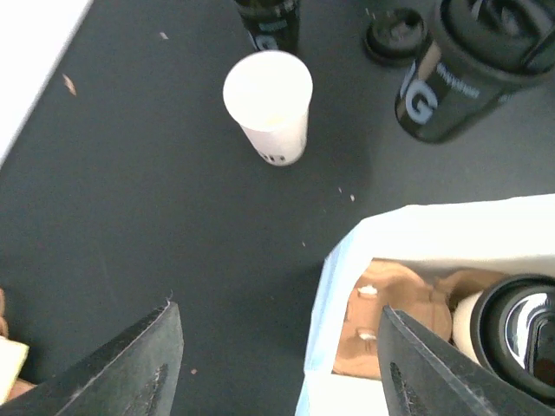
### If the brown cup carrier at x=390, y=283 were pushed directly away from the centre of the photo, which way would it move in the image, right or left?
right

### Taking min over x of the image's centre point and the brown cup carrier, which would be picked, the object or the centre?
the centre

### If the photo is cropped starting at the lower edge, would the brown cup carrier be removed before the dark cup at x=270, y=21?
yes

